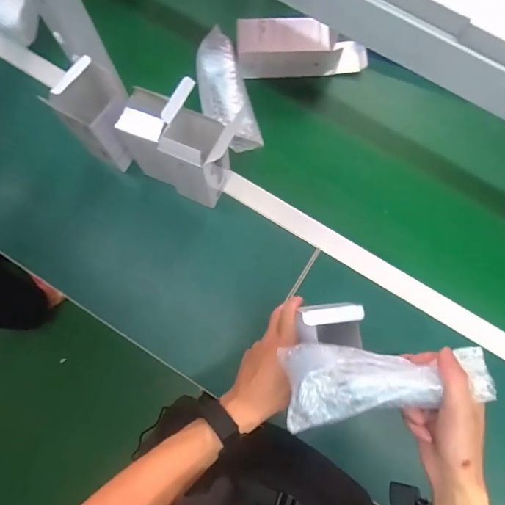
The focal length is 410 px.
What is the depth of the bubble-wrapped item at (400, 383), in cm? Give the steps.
Endpoints: (287, 411), (492, 378)
Actual span ≈ 20.4 cm
Apparent span = √((492 − 287)² + (411 − 378)²) = 208 px
Distance from the camera = focal length × actual span ÷ apparent span = 410 × 20.4 ÷ 208 = 40.2 cm
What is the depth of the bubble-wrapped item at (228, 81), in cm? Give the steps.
Endpoints: (213, 27), (252, 150)
Actual span ≈ 23.3 cm
Apparent span = √((252 − 213)² + (150 − 27)²) = 129 px
Distance from the camera = focal length × actual span ÷ apparent span = 410 × 23.3 ÷ 129 = 74.1 cm
